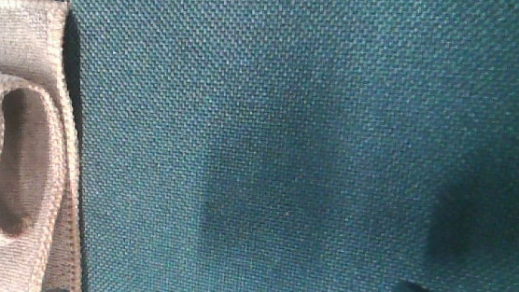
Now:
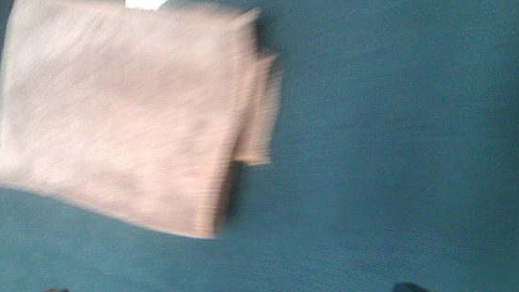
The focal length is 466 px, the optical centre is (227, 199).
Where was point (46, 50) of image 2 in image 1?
out of view
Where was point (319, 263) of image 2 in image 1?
out of view
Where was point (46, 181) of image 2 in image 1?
out of view
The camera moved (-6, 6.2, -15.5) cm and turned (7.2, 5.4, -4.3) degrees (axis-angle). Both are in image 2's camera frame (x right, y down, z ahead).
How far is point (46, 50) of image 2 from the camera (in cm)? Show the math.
Match in image 1: out of view, so can't triangulate
Depth ≈ 32.2 cm
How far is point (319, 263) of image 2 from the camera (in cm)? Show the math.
Match in image 1: out of view, so can't triangulate
Depth ≈ 28.8 cm
